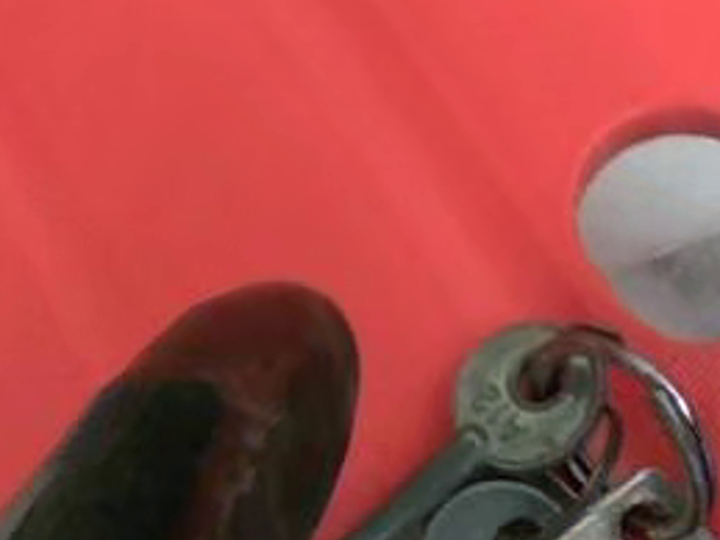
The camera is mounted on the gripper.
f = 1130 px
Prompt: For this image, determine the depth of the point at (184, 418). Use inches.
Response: 2.8 inches or so.

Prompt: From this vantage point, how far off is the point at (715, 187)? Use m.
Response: Somewhere near 0.137 meters.

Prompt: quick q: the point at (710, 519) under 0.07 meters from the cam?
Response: No.

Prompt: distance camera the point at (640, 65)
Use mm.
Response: It's about 145 millimeters away.

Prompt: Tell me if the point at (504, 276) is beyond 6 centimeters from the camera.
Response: Yes.

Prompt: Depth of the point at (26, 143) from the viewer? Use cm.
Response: It's roughly 16.5 centimeters from the lens.

